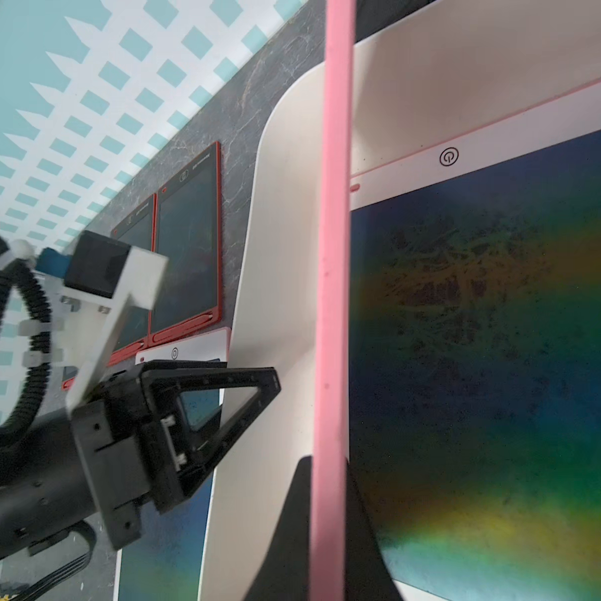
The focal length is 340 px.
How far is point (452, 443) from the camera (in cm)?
20.0
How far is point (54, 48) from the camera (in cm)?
43.3
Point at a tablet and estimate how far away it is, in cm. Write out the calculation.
Location: (188, 197)
Edge pixels: (185, 334), (194, 158)
Size in pixels = sqrt((194 - 185)^2 + (334 - 158)^2) = 176 px
True size ≈ 22.4 cm
Depth = focal length * true size / size in pixels = 340 * 22.4 / 176 = 43.3 cm
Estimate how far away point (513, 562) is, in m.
0.17
